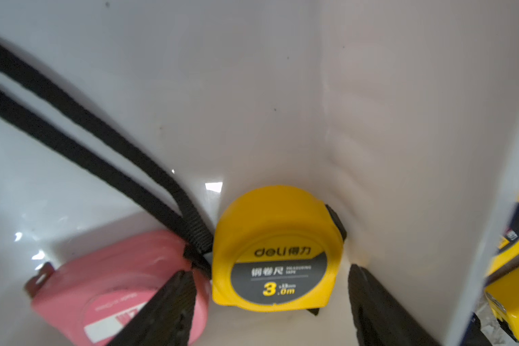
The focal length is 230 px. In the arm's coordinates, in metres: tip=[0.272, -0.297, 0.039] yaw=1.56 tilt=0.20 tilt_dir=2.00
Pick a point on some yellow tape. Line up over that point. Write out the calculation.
Yellow tape: at (274, 253)
Spot straight below the gripper: (272, 280)
Gap right in the picture ≈ 0.000 m
Gap up in the picture ≈ 0.019 m
Picture right, in the arm's axes = (cos(yaw), sin(yaw)) = (cos(1.56), sin(1.56)) = (0.011, 1.000)
Picture up, in the arm's axes = (-sin(yaw), cos(yaw)) = (-1.000, 0.011)
Move = gap right × picture right + gap up × picture up = 0.000 × (0.011, 1.000) + 0.019 × (-1.000, 0.011) = (-0.019, 0.000) m
New position = tip + move = (0.272, -0.297) + (-0.019, 0.000) = (0.253, -0.297) m
Length of the move = √((-0.019)² + 0.000²) = 0.019 m
Lined up before moving (within 0.02 m)? 0.019 < 0.02, so yes
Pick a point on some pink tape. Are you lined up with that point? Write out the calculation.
Pink tape: at (118, 284)
Spot straight below the gripper: (272, 280)
Gap right in the picture ≈ -0.060 m
Gap up in the picture ≈ 0.003 m
Picture right, in the arm's axes = (cos(yaw), sin(yaw)) = (cos(1.56), sin(1.56)) = (0.011, 1.000)
Picture up, in the arm's axes = (-sin(yaw), cos(yaw)) = (-1.000, 0.011)
Move = gap right × picture right + gap up × picture up = -0.060 × (0.011, 1.000) + 0.003 × (-1.000, 0.011) = (-0.004, -0.060) m
New position = tip + move = (0.272, -0.297) + (-0.004, -0.060) = (0.268, -0.357) m
Length of the move = √((-0.004)² + (-0.060)²) = 0.060 m
Lined up (within 0.02 m)? 0.060 ≥ 0.02, so no
